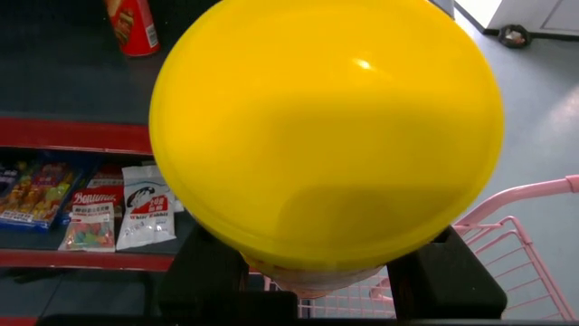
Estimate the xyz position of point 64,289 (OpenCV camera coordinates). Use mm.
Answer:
(-764, 428, 1016)

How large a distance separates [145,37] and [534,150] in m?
2.30

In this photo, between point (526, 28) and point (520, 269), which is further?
point (526, 28)

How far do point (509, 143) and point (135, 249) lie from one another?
85.82 inches

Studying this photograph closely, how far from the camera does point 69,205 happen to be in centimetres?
75.4

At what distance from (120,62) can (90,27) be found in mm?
153

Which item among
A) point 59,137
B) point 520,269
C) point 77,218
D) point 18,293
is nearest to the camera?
point 59,137

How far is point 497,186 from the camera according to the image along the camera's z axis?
5.475ft

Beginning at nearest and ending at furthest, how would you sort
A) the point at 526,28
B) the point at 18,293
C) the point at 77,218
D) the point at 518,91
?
the point at 77,218
the point at 18,293
the point at 518,91
the point at 526,28

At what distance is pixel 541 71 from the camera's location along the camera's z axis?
8.325ft

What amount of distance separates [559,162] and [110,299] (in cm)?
248.1

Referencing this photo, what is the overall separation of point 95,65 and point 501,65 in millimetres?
3065

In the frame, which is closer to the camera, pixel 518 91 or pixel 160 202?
pixel 160 202

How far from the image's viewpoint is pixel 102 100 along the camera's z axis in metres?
0.42

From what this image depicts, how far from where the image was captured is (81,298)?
39.45 inches

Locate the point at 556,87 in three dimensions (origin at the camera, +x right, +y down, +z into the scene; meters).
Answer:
(2.175, -0.624, 2.392)

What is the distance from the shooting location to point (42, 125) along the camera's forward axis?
0.39 meters

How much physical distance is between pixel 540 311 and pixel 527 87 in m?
1.91

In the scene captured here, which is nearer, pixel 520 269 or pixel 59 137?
pixel 59 137

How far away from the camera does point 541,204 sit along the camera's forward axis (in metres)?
1.59

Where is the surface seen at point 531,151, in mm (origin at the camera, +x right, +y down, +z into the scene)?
(1557, -81, 1889)

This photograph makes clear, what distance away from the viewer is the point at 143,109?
0.41m

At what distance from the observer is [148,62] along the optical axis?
50.6 centimetres
